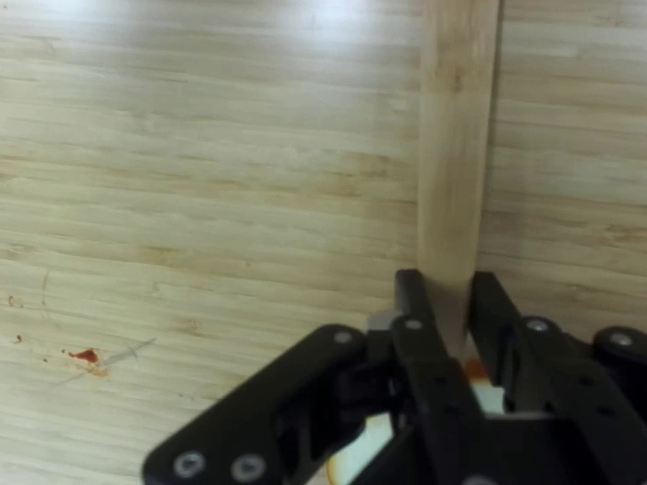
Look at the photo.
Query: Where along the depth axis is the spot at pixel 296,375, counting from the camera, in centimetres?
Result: It's roughly 10.5 centimetres from the lens.
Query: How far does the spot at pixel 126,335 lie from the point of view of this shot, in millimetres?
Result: 233 millimetres from the camera.
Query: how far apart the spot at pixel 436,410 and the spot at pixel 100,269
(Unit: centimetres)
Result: It's about 18.1 centimetres.
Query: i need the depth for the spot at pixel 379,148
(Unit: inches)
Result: The depth is 7.0 inches.
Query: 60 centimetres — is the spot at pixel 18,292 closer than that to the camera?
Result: yes
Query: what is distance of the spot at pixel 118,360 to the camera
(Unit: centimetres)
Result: 23.8 centimetres.
